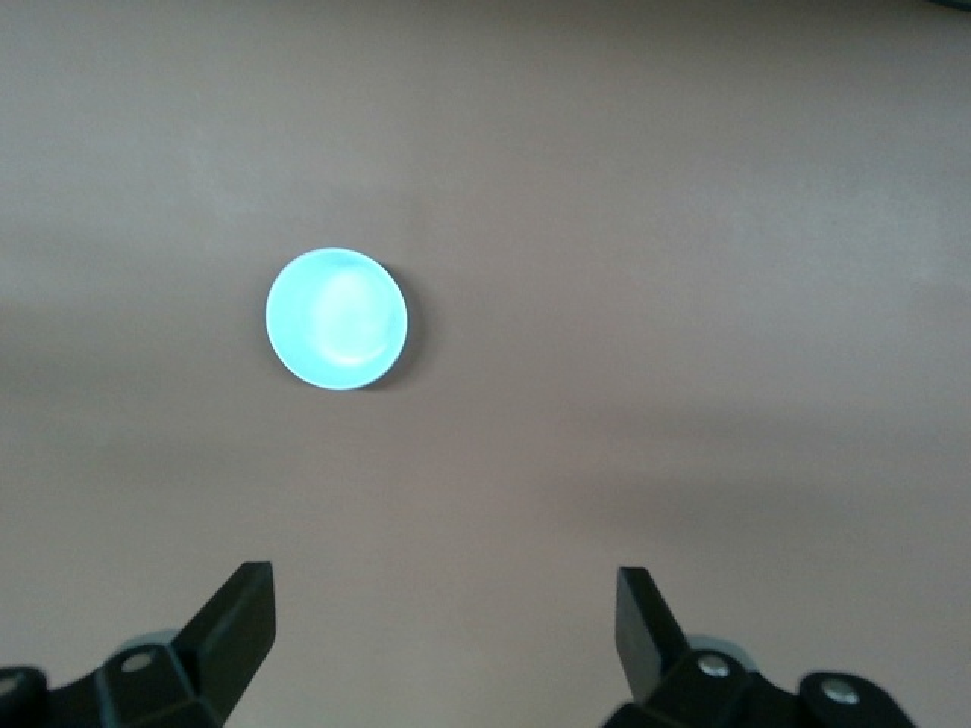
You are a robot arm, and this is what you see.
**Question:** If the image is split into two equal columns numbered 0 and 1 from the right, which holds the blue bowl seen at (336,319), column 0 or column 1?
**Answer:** column 1

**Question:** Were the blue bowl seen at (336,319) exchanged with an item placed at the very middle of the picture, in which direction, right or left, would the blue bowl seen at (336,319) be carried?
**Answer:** right

